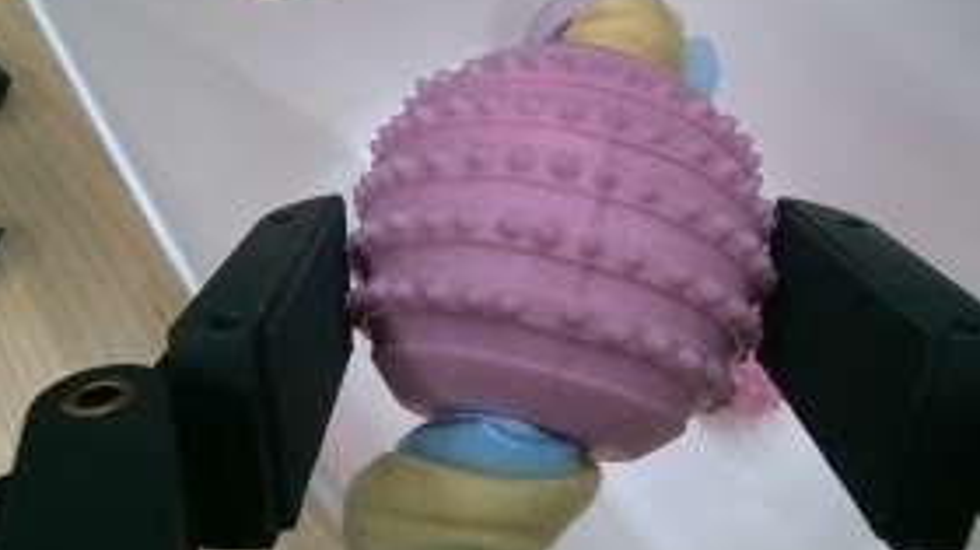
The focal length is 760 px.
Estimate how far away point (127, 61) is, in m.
0.188
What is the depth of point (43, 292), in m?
0.279
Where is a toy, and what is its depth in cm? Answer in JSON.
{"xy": [565, 275], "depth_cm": 7.0}
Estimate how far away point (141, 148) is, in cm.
15.8
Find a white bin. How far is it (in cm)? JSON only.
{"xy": [978, 89], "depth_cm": 19.1}
